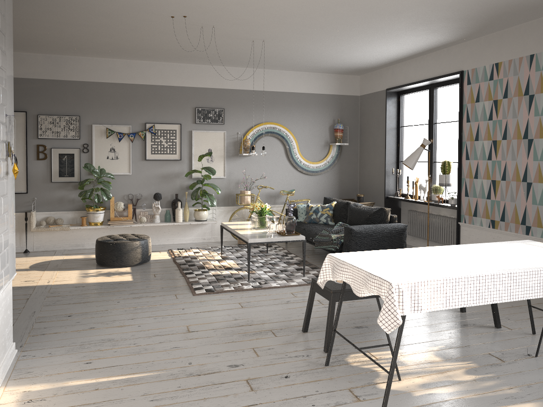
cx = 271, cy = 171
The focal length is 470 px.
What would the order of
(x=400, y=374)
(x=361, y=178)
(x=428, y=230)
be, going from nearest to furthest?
(x=400, y=374)
(x=428, y=230)
(x=361, y=178)

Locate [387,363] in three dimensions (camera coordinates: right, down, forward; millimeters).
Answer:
(828, 1368, 3335)

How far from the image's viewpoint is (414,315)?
14.3ft

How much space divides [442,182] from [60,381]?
17.4ft

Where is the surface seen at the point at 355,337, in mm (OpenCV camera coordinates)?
(684, 1351, 3820)

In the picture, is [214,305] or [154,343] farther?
[214,305]

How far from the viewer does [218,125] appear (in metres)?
8.02

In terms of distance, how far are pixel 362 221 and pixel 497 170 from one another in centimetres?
182

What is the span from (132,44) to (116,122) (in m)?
1.50

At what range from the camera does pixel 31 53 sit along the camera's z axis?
23.2 feet

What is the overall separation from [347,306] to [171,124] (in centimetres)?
448

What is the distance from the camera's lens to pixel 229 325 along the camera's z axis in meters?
4.08

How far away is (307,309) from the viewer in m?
3.91

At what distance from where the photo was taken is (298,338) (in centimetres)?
378

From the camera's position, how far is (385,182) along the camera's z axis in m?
7.99

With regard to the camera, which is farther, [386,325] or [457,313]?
[457,313]

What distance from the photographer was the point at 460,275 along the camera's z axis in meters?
2.73

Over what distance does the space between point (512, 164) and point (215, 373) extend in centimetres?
422

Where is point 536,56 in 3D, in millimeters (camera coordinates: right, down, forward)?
(2924, -1271, 5179)

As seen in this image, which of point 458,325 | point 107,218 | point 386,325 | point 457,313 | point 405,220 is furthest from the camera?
point 405,220

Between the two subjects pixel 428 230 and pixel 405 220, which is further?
pixel 405 220

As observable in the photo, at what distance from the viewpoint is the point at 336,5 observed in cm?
473

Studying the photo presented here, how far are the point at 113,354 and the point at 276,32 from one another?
4.03 m
